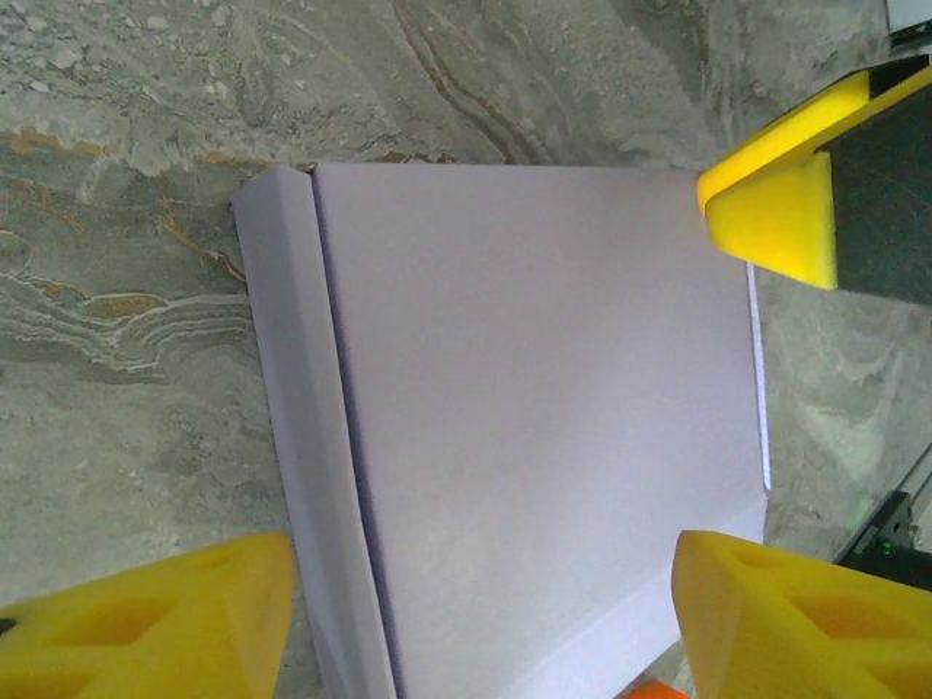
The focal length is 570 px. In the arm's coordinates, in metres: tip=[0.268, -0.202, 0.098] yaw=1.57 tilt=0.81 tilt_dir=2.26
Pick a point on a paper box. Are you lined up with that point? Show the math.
Paper box: pixel (539, 408)
Going straight down, the gripper lands at: (351, 510)
Error right in the image ~ 0.056 m
Error up in the image ~ 0.020 m
Image right, in the arm's axes = (cos(yaw), sin(yaw)) = (cos(1.57), sin(1.57)) = (0.001, 1.000)
Image up, in the arm's axes = (-sin(yaw), cos(yaw)) = (-1.000, 0.001)
Move = error right * image right + error up * image up = 0.056 * (0.001, 1.000) + 0.020 * (-1.000, 0.001) = (-0.020, 0.056) m
Goal = tip + move = (0.268, -0.202) + (-0.020, 0.056) = (0.248, -0.146) m
Length of the move = sqrt((-0.020)**2 + 0.056**2) = 0.059 m
Lined up (within 0.02 m)? 0.059 >= 0.02, so no
